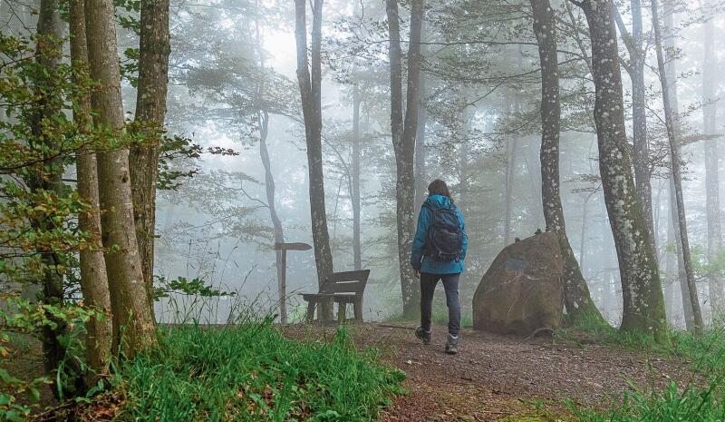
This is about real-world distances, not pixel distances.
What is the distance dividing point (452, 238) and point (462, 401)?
2.53 metres

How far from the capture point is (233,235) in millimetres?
22125

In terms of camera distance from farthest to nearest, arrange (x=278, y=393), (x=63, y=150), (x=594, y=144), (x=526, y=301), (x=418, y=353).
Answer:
(x=594, y=144) → (x=526, y=301) → (x=418, y=353) → (x=278, y=393) → (x=63, y=150)

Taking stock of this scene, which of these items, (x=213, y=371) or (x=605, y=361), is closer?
(x=213, y=371)

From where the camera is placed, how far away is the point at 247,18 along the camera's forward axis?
29.3 m

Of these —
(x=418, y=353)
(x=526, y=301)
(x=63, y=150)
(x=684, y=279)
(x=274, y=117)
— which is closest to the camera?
(x=63, y=150)

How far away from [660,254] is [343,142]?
2537cm

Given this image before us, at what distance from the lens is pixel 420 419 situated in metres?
3.27

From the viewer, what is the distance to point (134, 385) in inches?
106

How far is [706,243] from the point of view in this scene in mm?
39312

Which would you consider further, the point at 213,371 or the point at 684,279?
the point at 684,279

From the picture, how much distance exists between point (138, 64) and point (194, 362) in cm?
259

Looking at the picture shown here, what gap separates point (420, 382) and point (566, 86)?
30.2m

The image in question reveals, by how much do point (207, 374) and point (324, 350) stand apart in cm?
98

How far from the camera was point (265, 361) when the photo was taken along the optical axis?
10.8 ft

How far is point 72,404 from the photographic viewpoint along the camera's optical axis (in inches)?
104

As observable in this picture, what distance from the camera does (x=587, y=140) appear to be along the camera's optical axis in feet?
102

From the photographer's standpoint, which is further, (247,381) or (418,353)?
(418,353)

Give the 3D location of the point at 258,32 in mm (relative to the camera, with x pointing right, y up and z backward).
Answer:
(-6532, 11238, -29234)

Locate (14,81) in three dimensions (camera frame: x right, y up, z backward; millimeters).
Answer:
(-1767, 657, -2355)

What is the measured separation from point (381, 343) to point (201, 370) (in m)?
3.13

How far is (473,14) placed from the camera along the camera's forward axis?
11797mm

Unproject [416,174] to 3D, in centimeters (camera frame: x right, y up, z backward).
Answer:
(232, 156, -2002)
